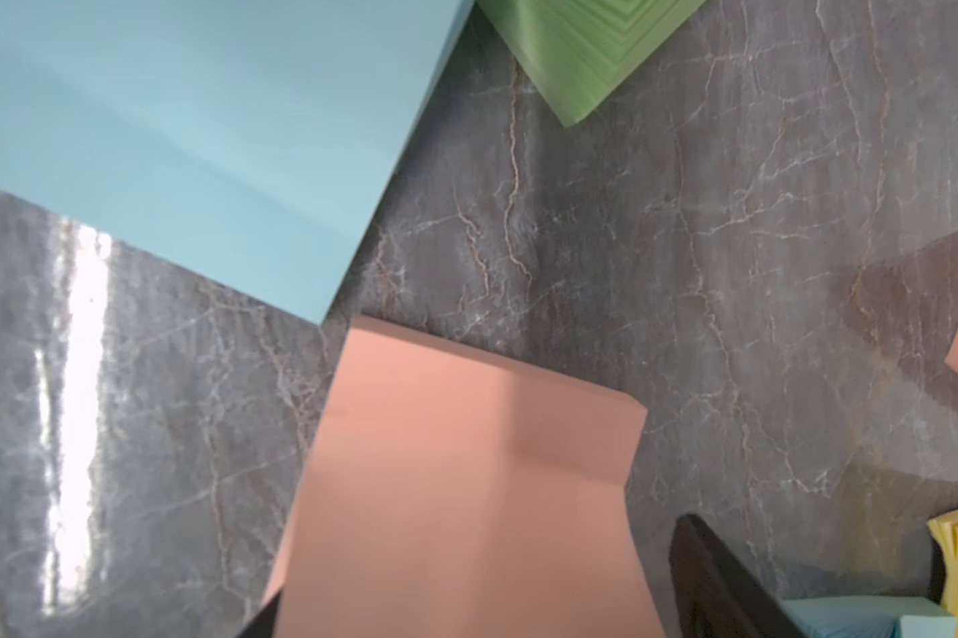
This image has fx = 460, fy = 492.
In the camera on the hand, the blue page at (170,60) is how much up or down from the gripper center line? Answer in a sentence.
On the wrist cam picture, the blue page at (170,60) is away from where the fingers aim, vertically, by 8.5 cm up.
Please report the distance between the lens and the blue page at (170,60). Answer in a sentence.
In this image, the depth of the blue page at (170,60) is roughly 7.8 cm.
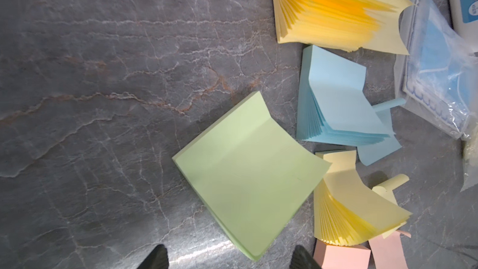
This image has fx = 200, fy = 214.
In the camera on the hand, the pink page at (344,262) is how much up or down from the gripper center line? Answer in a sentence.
On the wrist cam picture, the pink page at (344,262) is away from where the fingers aim, vertically, by 9.8 cm down.
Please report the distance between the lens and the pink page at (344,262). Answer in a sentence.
In this image, the depth of the pink page at (344,262) is roughly 19.5 cm.
